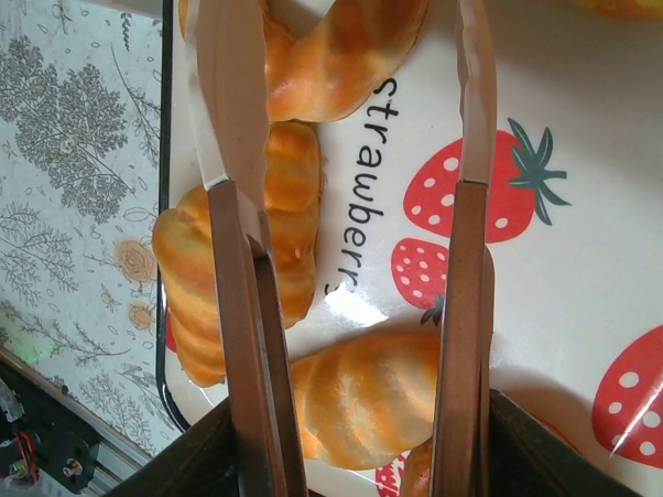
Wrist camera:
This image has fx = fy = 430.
Query: Please indicate whether the tray located at (617,220) is to the left or right of the robot's gripper in the image.
Result: right
Query: Which way along the left-right axis of the frame is the hand from the croissant?
Result: right
Query: Horizontal direction for moving the tray located at (617,220) to the doughnut? (left/right)
Result: left
Query: To reach the tray located at (617,220), which vertical direction in the picture must the roll travel?
Result: up
Query: To reach the tray located at (617,220), which way would the roll need to slide across the image, right or left?
Result: right
Query: If the robot picked up the croissant, which way would it have to carry it in the image to reach the doughnut, down or up?
Result: up
